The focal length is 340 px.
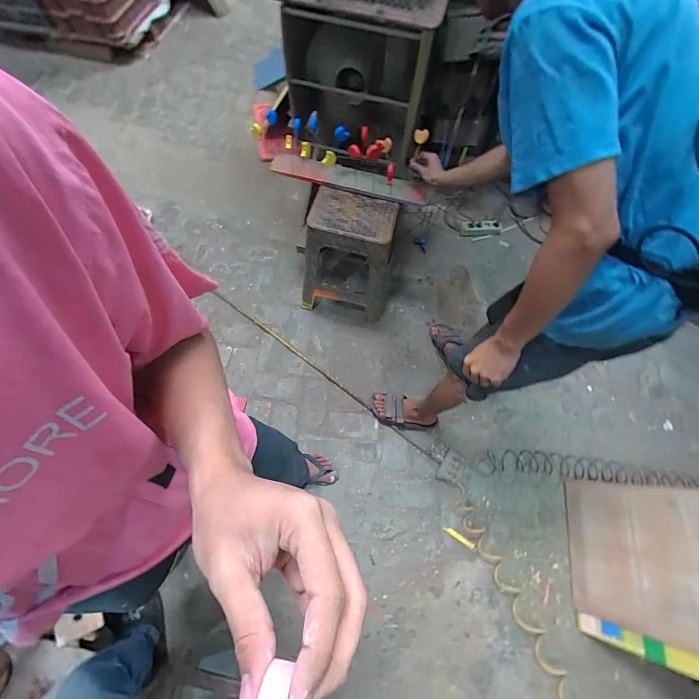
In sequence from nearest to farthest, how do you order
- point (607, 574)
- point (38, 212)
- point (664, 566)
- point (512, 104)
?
point (38, 212) → point (512, 104) → point (664, 566) → point (607, 574)

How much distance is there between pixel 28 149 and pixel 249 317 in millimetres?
1403

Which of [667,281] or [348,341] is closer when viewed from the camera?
[667,281]

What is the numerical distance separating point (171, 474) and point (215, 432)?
0.727 ft

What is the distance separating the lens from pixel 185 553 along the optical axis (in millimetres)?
1131

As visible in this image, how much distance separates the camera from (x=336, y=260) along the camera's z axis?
161.7 cm

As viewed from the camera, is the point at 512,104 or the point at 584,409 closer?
the point at 512,104

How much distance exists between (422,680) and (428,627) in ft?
0.482

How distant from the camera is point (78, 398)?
8.33 inches

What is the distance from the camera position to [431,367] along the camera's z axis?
1450 mm

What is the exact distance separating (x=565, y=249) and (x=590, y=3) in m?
0.297

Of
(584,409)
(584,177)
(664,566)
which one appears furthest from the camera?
(584,409)

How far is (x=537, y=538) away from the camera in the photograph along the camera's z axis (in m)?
1.228

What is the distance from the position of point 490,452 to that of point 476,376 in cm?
77.8

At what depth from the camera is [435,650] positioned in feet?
3.642

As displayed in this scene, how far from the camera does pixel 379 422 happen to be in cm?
135.5

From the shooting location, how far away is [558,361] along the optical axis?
2.285ft

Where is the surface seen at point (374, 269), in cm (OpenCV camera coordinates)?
(9.2, -30.0, 127.6)

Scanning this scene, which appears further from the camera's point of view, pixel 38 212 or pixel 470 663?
pixel 470 663

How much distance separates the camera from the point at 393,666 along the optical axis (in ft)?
3.534

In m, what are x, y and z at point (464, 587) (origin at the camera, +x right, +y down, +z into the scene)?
(0.395, 0.818, 1.175)

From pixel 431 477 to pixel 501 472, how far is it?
26.9cm

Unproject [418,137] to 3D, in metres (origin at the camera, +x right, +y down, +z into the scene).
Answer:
(0.216, -0.667, 1.073)
